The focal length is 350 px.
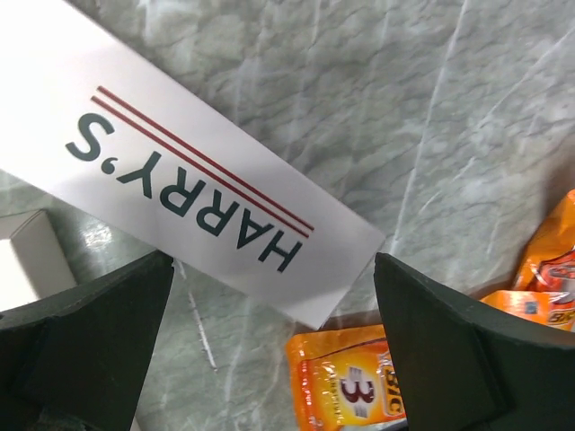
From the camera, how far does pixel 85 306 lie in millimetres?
86

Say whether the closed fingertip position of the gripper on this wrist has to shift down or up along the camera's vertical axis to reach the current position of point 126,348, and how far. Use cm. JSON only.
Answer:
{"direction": "down", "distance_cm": 2.3}

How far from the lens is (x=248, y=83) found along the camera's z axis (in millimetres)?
158

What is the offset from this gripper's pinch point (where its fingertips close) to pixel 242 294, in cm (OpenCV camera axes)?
(-1.8, 2.4, 4.3)

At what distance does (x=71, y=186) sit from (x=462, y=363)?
12.7 centimetres

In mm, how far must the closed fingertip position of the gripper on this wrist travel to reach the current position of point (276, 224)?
16

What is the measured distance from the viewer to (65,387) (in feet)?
0.26

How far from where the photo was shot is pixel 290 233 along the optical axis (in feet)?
0.48

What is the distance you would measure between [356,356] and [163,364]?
4.25 inches

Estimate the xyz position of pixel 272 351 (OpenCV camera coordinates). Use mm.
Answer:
(-8, 80, 210)

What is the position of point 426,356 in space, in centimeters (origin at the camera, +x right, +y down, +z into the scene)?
(3.7, 3.7, 9.3)

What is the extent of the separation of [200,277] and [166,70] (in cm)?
9.9

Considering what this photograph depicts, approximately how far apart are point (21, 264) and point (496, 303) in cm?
26.4

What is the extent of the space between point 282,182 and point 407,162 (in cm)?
8.9

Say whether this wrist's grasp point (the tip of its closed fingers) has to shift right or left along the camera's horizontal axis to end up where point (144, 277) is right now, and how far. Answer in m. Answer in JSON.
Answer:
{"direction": "left", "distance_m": 0.043}

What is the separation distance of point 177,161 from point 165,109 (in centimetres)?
1.8

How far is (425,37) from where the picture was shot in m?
0.17

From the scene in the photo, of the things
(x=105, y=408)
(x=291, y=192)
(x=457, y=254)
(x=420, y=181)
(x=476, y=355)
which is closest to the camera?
(x=476, y=355)

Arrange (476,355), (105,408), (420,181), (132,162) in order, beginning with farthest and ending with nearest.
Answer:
(420,181)
(132,162)
(105,408)
(476,355)

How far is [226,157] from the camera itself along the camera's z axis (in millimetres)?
132

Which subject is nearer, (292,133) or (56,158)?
(56,158)

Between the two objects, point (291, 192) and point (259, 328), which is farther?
point (259, 328)

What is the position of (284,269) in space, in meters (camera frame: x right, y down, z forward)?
(-0.001, 0.022, 0.152)

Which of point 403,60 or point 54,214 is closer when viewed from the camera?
point 54,214

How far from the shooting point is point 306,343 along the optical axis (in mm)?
201

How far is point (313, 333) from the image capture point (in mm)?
204

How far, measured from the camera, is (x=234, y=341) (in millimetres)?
201
